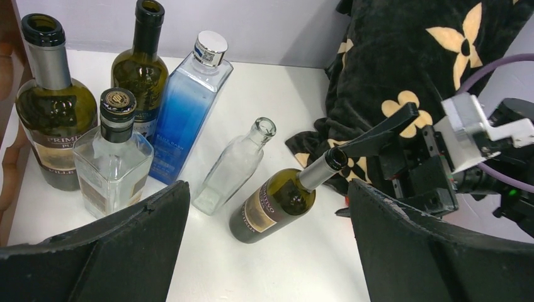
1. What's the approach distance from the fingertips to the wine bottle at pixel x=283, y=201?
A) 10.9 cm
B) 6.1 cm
A
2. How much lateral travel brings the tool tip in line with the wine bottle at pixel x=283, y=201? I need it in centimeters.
1.9 cm to the right
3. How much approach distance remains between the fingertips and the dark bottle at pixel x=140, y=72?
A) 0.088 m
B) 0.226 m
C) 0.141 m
B
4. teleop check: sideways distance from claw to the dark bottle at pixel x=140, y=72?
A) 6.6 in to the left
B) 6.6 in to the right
A
